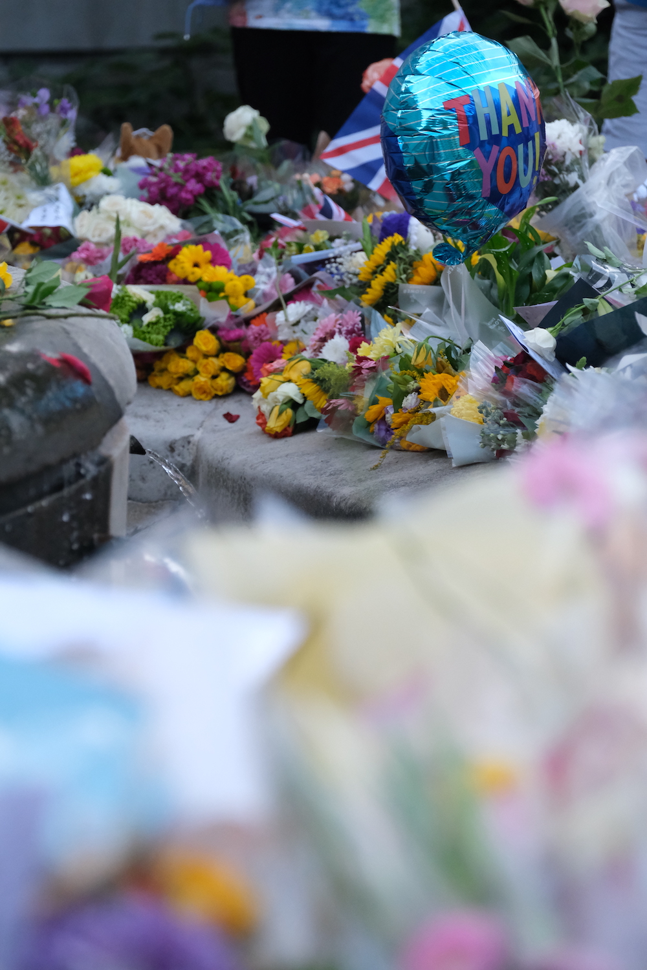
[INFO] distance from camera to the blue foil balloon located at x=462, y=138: 228.1 cm
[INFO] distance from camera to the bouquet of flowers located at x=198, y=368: 306.4 cm
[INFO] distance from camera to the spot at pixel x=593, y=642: 148.1 cm
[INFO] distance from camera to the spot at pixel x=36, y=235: 328.3 cm
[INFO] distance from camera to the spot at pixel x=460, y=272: 247.7 cm
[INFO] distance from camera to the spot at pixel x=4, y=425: 175.2 cm
